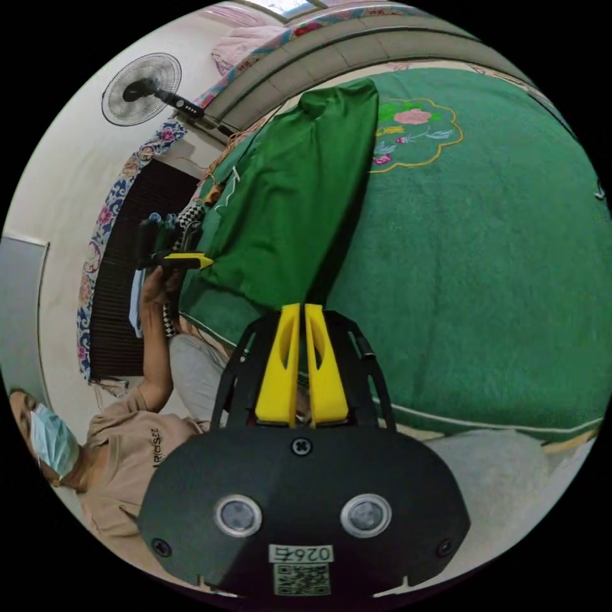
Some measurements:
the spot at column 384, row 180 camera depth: 21.6 cm.
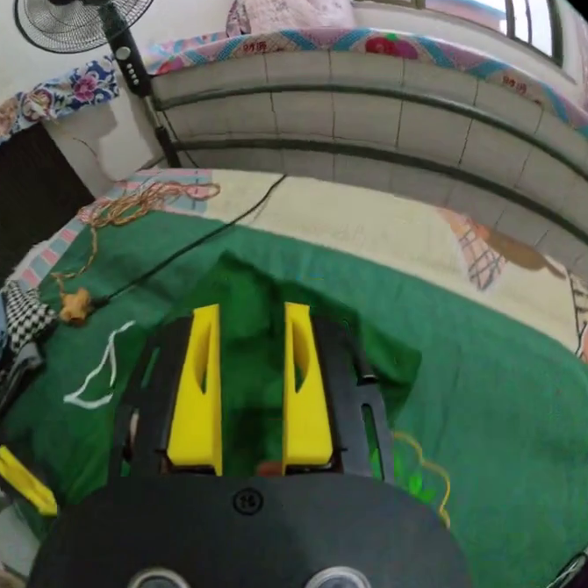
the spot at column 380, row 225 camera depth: 54.5 cm.
